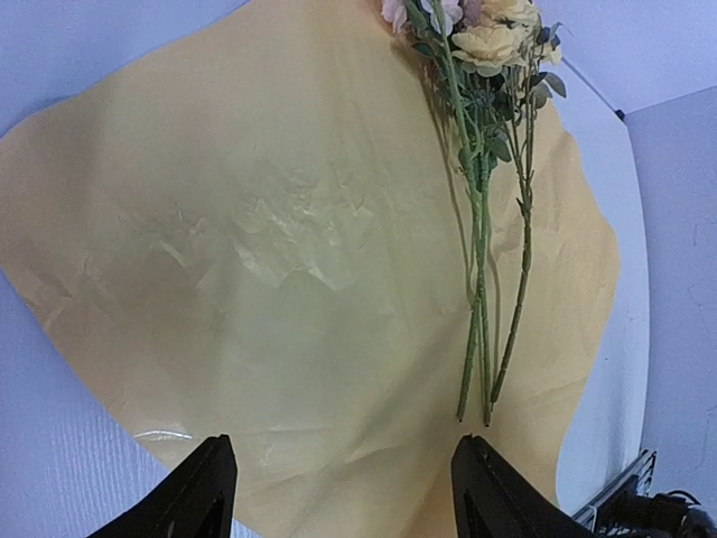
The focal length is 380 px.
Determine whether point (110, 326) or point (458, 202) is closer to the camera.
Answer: point (110, 326)
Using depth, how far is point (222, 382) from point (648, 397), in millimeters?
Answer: 810
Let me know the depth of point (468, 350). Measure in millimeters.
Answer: 294
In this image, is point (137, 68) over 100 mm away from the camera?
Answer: yes
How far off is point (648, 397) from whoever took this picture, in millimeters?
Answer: 580
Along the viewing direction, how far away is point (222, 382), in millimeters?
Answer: 196
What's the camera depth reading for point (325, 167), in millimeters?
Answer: 244
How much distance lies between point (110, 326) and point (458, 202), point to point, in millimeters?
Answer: 269
